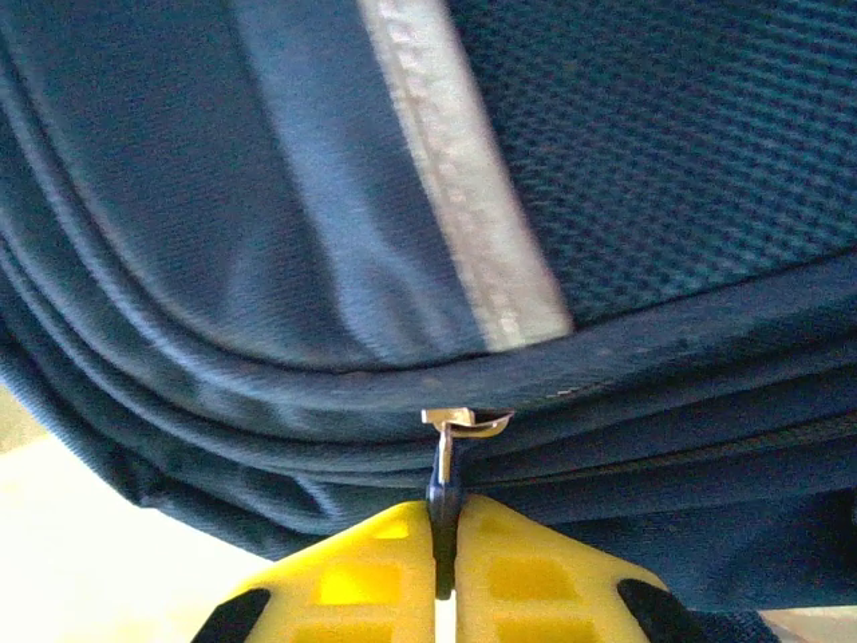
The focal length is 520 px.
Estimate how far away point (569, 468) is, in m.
0.09
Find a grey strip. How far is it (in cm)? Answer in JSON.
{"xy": [518, 307], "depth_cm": 6.8}
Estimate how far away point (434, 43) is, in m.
0.07
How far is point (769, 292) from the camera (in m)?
0.06
